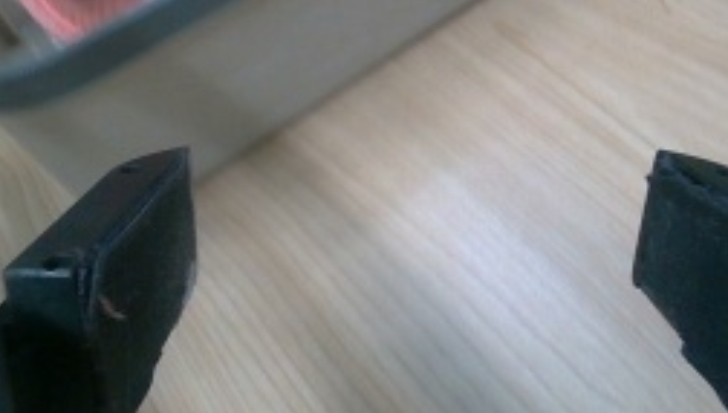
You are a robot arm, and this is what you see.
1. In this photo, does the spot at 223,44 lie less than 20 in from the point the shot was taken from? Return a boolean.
True
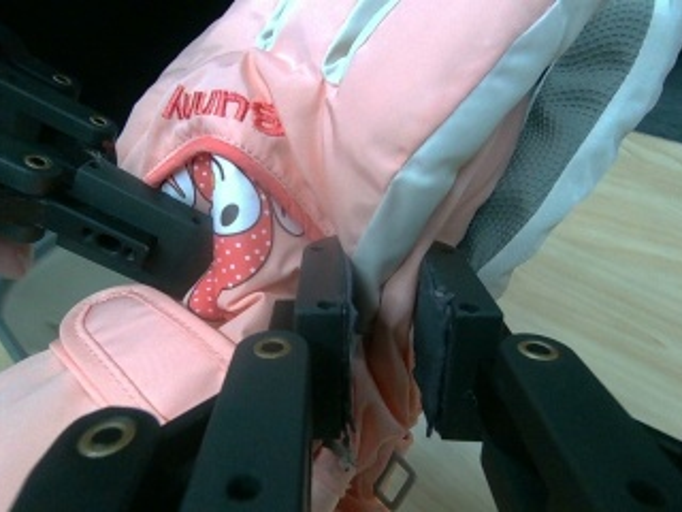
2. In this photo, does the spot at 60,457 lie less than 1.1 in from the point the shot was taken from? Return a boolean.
False
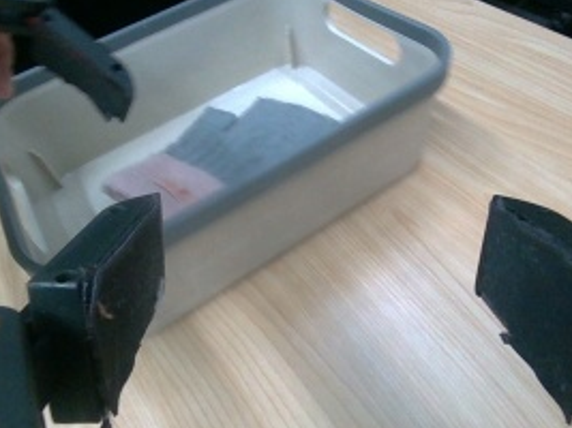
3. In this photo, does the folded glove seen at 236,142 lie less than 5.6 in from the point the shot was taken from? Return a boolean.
False
